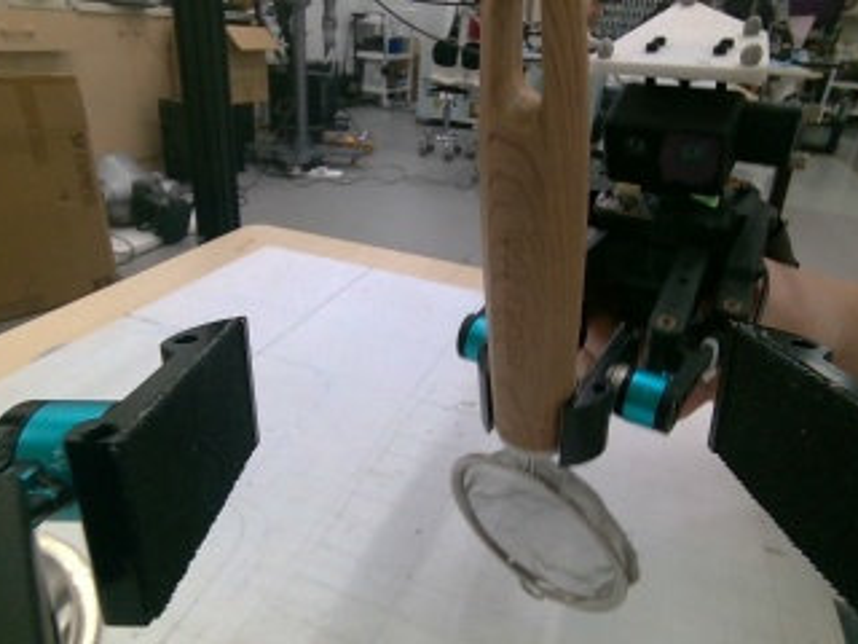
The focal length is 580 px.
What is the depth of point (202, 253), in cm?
65.4
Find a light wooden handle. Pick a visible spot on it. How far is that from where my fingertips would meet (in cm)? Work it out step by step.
Where the fingertips would meet: pixel (476, 360), depth ~ 11.4 cm
Light wooden handle: pixel (534, 127), depth ~ 10.8 cm
Forward = object depth - fingertip depth = 10.8 - 11.4 = -0.6 cm
Right of the fingertips ~ 1.0 cm
Down from the fingertips ~ -4.3 cm
Straight-line distance = sqrt(forward**2 + right**2 + down**2) = sqrt((-0.6)**2 + 1.0**2 + (-4.3)**2) = 4.5 cm
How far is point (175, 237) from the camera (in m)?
2.306
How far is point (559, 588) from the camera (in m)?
0.210
